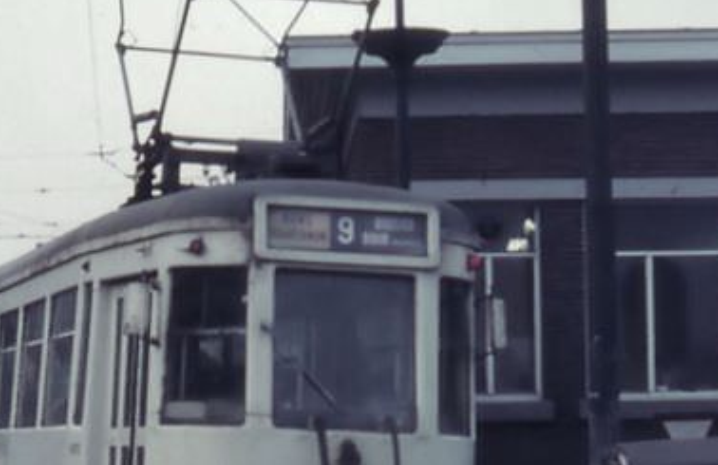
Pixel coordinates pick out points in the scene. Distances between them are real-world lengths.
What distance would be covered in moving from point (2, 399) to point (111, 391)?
4.01 metres

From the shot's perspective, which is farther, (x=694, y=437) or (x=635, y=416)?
(x=635, y=416)

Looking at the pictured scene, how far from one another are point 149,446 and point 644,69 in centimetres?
1004

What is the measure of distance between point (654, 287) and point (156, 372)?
33.3 feet

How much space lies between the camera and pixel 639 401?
889 inches

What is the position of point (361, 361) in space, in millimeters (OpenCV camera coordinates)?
(17, 761, 13450)

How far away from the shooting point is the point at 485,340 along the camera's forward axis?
14215mm

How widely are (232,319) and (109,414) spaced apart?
1460 millimetres

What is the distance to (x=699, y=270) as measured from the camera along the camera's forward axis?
75.1ft

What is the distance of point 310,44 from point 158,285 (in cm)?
904

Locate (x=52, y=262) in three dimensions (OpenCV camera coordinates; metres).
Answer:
(-2.19, 0.22, 16.23)

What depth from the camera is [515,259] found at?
887 inches

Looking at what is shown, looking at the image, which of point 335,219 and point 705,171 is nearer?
point 335,219

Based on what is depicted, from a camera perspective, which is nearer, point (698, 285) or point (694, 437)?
point (694, 437)

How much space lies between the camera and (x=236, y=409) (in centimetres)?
1322

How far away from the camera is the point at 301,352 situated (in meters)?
13.3

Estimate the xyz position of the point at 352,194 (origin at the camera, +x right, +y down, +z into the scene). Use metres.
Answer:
(-0.04, -0.23, 13.59)

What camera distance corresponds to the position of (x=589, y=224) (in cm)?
1832

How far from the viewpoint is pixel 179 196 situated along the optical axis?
45.2ft

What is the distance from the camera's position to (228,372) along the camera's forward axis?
13.3 metres

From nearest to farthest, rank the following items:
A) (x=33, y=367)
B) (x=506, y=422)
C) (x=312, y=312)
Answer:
(x=312, y=312)
(x=33, y=367)
(x=506, y=422)

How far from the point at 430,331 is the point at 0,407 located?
18.8 ft

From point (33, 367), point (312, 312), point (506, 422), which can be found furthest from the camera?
point (506, 422)
